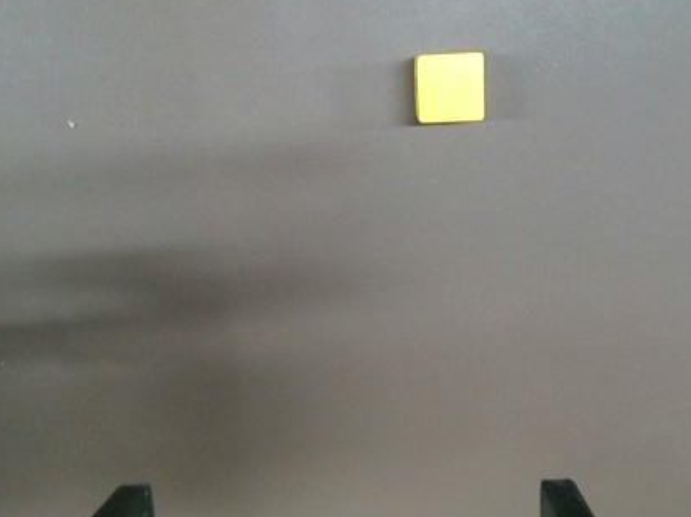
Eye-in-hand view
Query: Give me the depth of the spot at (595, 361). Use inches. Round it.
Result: 23 in
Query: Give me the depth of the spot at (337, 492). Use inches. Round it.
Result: 25 in
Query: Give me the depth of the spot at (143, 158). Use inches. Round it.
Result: 22 in
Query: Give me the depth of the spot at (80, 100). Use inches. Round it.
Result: 22 in
